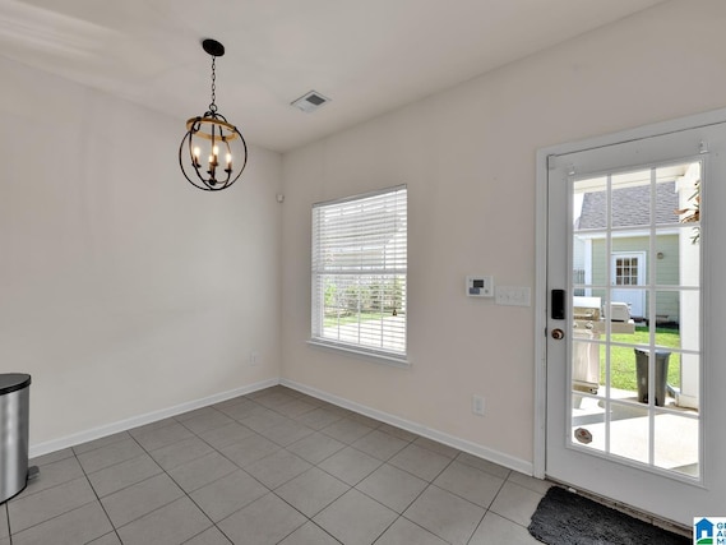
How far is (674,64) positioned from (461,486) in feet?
9.15

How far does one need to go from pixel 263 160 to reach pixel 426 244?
234 centimetres

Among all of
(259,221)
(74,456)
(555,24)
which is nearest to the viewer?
(555,24)

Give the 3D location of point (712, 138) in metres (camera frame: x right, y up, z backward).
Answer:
(1.83, 0.70, -1.78)

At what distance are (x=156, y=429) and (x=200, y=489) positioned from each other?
3.75 feet

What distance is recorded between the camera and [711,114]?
5.83ft

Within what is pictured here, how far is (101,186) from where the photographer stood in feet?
9.13

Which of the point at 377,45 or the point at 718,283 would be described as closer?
the point at 718,283

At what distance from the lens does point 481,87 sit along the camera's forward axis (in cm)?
255

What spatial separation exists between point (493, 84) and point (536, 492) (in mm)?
2823

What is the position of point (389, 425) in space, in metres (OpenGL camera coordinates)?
(0.24, -1.42, -3.08)

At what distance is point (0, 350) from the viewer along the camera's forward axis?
234 cm

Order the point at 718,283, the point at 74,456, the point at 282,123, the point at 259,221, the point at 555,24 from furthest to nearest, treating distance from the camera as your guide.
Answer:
the point at 259,221 > the point at 282,123 > the point at 74,456 > the point at 555,24 > the point at 718,283

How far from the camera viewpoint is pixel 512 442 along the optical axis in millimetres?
2403

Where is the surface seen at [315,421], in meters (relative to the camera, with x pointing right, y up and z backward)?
(-0.45, -1.41, -3.12)

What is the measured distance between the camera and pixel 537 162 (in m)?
2.29

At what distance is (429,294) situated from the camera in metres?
2.86

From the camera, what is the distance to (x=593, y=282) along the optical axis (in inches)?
82.4

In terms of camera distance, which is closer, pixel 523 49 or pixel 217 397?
pixel 523 49

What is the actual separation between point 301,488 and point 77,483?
4.89 ft

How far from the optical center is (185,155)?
3.24 metres

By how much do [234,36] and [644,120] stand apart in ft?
8.41

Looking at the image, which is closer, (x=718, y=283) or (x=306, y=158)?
(x=718, y=283)
